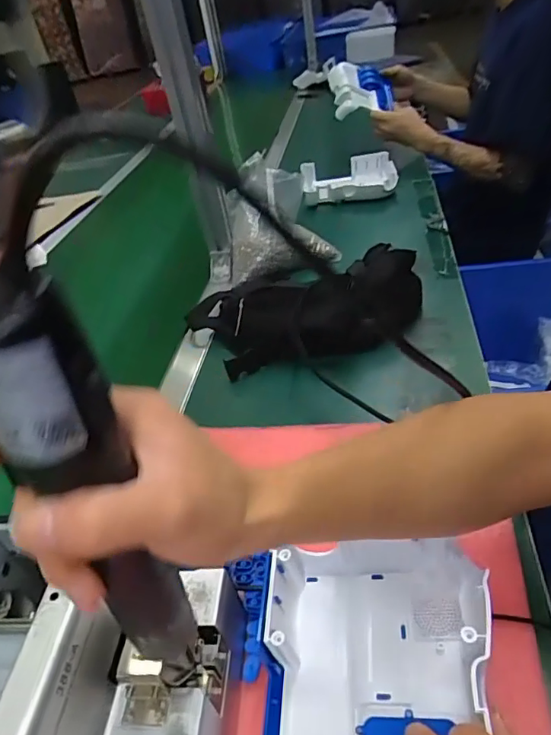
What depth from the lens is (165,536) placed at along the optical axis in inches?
7.25

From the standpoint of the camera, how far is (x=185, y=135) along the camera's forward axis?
788mm

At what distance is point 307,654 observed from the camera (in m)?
0.34

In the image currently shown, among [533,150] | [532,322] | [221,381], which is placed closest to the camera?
[221,381]

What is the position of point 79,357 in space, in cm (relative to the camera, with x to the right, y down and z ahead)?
(-6.2, -0.3, 16.1)

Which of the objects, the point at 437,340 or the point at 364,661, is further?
the point at 437,340

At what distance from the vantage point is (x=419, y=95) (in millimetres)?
1272

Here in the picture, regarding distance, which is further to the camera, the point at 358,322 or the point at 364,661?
the point at 358,322

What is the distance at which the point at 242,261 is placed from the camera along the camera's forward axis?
2.716ft

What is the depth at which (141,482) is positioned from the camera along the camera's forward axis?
0.19m

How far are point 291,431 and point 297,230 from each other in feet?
1.39

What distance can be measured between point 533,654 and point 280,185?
76.3 centimetres

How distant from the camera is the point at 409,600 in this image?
0.35 metres

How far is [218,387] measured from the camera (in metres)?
0.62

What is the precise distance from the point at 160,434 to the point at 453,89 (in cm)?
145.8

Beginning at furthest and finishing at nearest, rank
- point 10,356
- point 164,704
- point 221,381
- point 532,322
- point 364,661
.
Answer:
point 532,322
point 221,381
point 364,661
point 164,704
point 10,356

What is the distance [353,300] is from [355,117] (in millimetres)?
727

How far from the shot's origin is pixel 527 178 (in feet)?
3.32

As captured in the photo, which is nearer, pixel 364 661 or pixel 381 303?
pixel 364 661

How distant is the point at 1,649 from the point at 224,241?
78.1cm

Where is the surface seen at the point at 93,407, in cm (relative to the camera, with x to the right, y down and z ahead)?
(-6.2, 1.4, 17.3)

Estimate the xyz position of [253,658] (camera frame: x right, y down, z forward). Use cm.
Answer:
(-1.5, 20.5, 35.7)

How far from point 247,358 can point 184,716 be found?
404 mm
